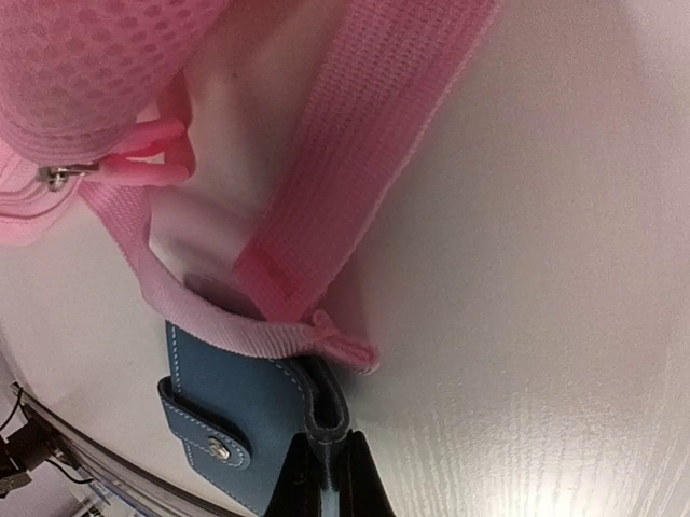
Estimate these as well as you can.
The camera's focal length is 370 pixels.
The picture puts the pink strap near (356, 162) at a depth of 7 cm.
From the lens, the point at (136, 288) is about 13 cm away.
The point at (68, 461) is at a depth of 38 cm.
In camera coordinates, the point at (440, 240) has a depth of 8 cm.
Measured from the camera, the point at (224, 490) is 13 cm away.
